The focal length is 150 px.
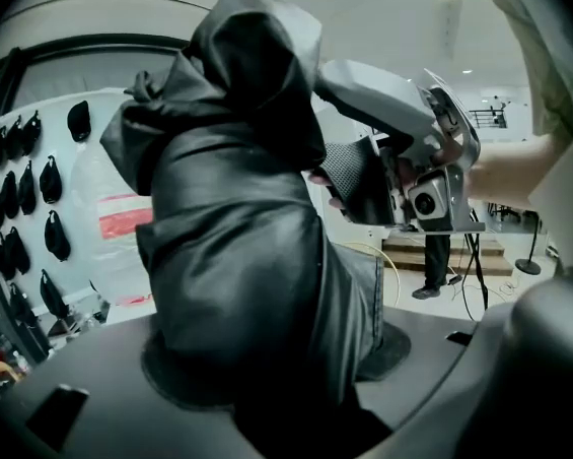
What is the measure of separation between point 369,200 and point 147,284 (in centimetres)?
52.4

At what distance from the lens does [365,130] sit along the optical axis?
1.293 m

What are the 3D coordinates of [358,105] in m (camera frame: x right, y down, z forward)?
(0.037, -0.063, 0.060)

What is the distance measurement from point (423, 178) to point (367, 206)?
5.2 cm

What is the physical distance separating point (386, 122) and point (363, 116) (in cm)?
1.4

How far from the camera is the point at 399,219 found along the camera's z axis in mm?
123

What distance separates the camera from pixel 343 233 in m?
1.412

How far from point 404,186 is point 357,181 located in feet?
0.154

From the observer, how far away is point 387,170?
0.122 m

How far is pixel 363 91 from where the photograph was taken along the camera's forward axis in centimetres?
5.8

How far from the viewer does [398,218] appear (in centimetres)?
12.3

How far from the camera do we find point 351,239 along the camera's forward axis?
137.3cm

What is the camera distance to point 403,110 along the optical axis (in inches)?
2.33

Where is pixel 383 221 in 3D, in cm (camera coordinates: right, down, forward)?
(8.9, -0.6, 12.7)

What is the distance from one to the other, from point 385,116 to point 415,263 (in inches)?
83.05

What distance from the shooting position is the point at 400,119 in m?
0.062

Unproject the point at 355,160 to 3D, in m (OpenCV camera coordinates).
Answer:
(0.065, -0.063, 0.128)
